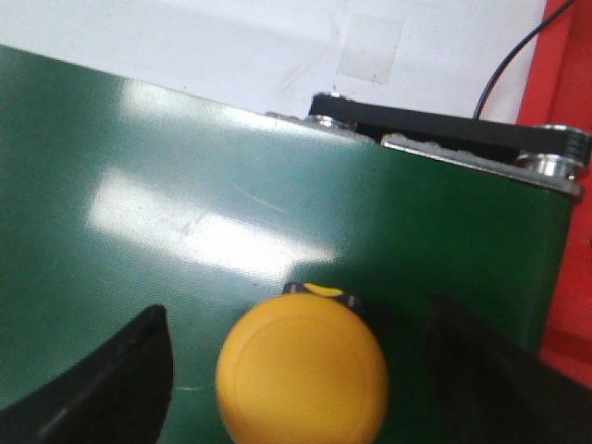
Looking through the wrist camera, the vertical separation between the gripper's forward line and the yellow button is 0.003 metres down.
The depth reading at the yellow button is 0.108 metres.
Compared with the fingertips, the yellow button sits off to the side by 0.001 metres to the left.
